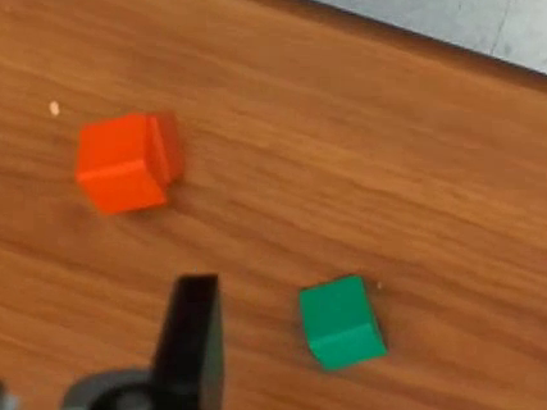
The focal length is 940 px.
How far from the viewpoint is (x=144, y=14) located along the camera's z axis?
1.360 feet

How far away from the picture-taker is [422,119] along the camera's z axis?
402 mm

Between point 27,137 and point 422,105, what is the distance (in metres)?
0.18

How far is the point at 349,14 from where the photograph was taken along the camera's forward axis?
0.41 m

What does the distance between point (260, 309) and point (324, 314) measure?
3.4cm

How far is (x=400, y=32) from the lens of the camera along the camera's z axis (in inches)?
15.92

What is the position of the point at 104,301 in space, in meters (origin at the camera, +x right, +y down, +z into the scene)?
(-0.078, 0.045, 0.440)

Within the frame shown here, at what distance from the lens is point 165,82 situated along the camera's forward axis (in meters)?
0.42

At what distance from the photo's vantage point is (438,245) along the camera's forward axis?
16.15 inches

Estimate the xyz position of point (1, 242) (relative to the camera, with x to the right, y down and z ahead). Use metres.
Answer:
(-0.125, 0.017, 0.443)

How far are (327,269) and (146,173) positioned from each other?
9.5 centimetres

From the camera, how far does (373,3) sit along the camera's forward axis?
1.12m

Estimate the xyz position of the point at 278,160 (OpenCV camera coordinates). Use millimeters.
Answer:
(3, -20, 416)

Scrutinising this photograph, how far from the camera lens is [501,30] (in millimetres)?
1095

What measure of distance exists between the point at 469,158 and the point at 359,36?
7.1 cm

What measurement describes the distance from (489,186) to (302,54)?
99 millimetres

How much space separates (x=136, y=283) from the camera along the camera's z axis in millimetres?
436

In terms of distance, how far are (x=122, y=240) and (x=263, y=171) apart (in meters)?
0.07
